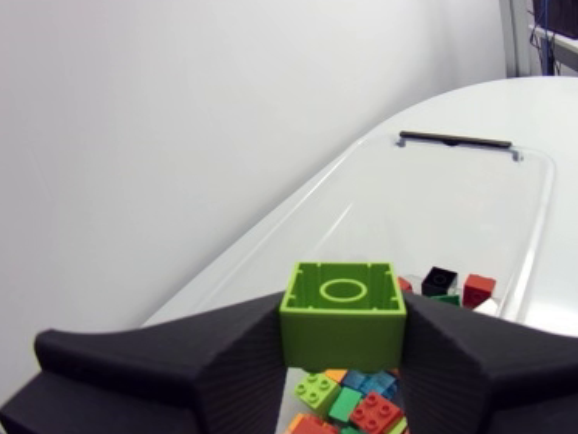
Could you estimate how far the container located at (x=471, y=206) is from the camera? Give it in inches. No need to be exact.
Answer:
Somewhere near 12 in.
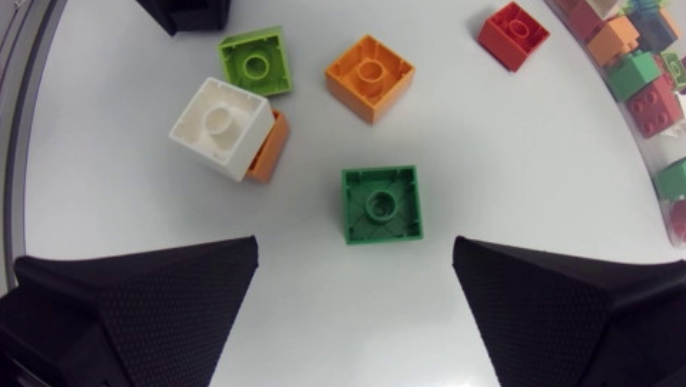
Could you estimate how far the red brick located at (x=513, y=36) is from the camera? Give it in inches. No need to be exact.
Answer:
Somewhere near 6 in.
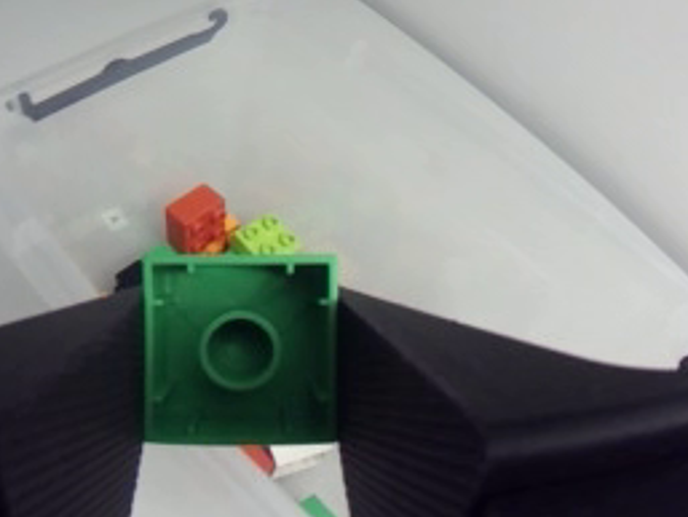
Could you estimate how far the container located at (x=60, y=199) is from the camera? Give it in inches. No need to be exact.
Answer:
Somewhere near 11 in.
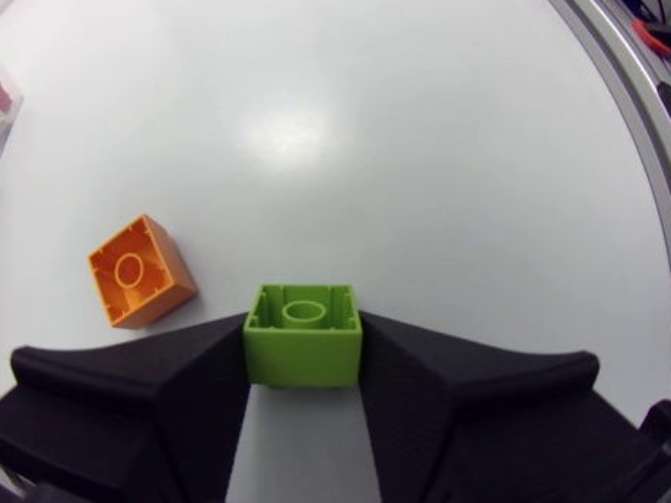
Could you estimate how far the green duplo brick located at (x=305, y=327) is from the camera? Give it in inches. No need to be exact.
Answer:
Somewhere near 4 in.
